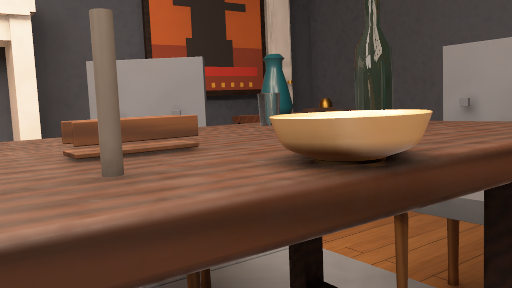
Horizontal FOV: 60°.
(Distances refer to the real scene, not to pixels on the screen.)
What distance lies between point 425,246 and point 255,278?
3.431 ft

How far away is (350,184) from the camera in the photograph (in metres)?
0.45

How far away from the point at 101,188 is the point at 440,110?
3.51 metres

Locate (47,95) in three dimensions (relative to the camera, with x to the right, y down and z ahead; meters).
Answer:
(-1.513, -0.352, 3.232)

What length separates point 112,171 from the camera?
486mm

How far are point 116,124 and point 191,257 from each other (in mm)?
205

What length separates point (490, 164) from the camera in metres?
0.60

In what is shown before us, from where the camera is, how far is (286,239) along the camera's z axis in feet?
1.31

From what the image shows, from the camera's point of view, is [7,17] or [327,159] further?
[7,17]

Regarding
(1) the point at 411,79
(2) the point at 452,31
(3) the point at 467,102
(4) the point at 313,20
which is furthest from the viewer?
(4) the point at 313,20

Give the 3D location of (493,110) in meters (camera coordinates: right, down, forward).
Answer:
(0.953, -0.134, 1.786)

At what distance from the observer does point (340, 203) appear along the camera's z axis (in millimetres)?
438

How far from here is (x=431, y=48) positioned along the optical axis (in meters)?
3.54

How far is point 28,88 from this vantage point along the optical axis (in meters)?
2.80

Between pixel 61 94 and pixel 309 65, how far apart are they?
2.47 meters

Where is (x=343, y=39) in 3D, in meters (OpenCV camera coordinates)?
(0.844, -1.008, 4.295)

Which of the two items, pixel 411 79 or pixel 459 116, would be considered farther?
pixel 411 79

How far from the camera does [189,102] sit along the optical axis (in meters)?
1.93

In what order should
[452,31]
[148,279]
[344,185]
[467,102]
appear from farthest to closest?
[452,31]
[467,102]
[344,185]
[148,279]

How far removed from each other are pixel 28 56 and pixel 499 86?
262.1 centimetres

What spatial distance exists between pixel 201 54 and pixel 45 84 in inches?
49.96

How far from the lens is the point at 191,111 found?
6.352 ft

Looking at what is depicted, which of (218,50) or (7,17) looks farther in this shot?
(218,50)
